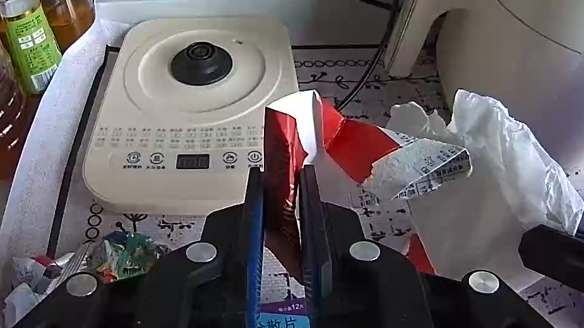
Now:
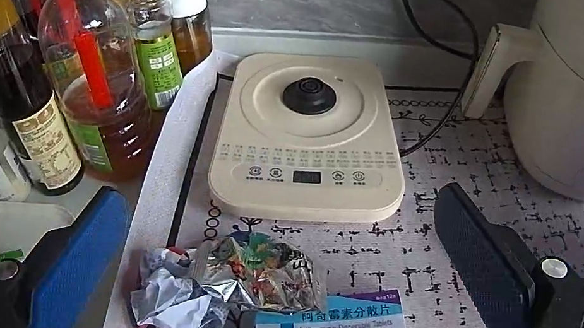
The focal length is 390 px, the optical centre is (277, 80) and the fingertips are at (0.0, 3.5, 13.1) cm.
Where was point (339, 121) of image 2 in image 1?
[234, 91]
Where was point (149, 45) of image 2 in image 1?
[16, 22]
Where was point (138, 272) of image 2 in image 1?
[10, 286]
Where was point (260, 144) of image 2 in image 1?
[141, 125]
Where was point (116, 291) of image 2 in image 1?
out of view
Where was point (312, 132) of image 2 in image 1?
[202, 107]
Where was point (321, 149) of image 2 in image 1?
[210, 126]
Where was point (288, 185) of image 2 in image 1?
[170, 173]
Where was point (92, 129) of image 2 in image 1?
out of view
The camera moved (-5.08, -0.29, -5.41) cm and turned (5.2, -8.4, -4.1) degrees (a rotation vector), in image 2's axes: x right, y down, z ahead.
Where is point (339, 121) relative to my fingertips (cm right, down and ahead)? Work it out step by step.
Same point in image 1: (234, 91)
Lens distortion: small
Corrected for the turn = (234, 91) rotated by (-5.2, 8.4, 4.1) degrees = (289, 125)
Shift in x = 289 − 339 = -50 px
Pixels from centre = 289 − 277 = 12 px
Depth = (focal length × move right − pixels from centre × move ahead) / shift = (390 × (-5.08) − 12 × (-5.41)) / (-50) = (-1981.2 − (-64.92)) / (-50) = -1916.28 / (-50) = 38.3 cm
Right of the camera = (x − centre x) × depth / focal length = (339 − 277) × 38.3 / 390 = 6.1 cm
Down from the camera = (y − centre y) × depth / focal length = (121 − 80) × 38.3 / 390 = 4.0 cm
From the fingertips = (right, down, depth) − fingertips = (6.1, 4.0, 38.3) − (0.0, 3.5, 13.1) = (6.1, 0.5, 25.2) cm
Between the fingers? no
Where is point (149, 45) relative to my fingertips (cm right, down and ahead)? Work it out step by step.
Same point in image 1: (16, 22)
Lens distortion: too large to triangulate
Depth by eye ≈ 35.4 cm
Right of the camera ≈ -12.1 cm
Down from the camera ≈ -3.4 cm
From the fingertips = (right, down, depth) − fingertips = (-12.1, -3.4, 35.4) − (0.0, 3.5, 13.1) = (-12.1, -6.9, 22.3) cm
Between the fingers? no
